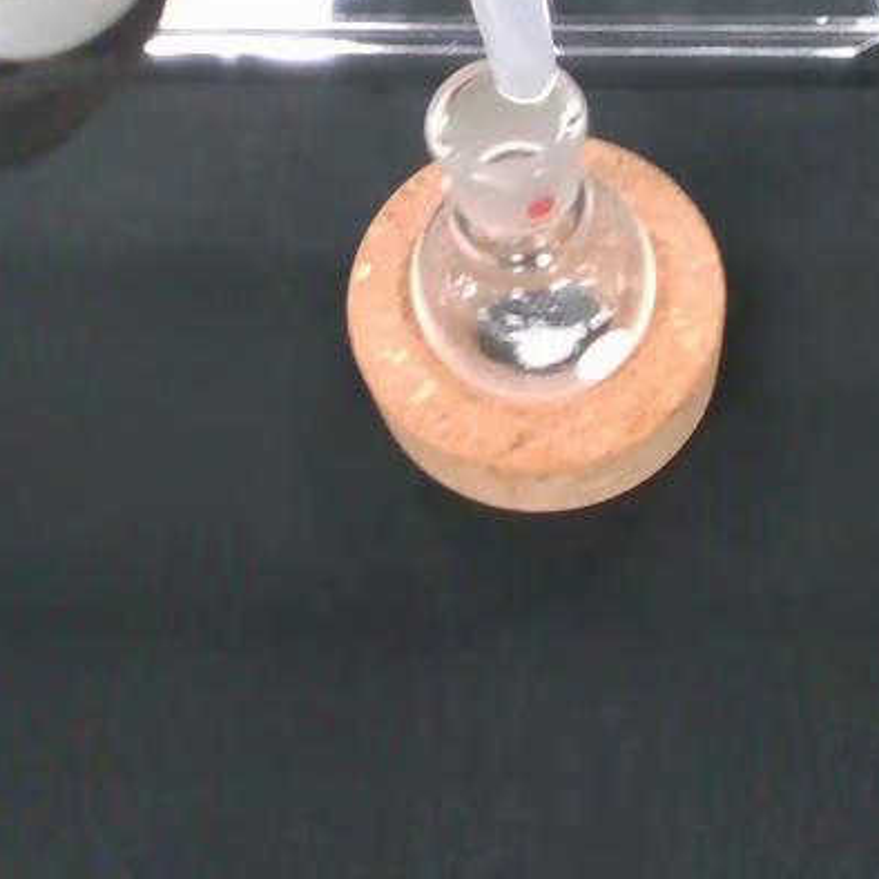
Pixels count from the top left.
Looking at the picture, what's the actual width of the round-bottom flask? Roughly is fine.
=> 2 inches
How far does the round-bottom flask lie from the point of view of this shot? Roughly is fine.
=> 10 inches
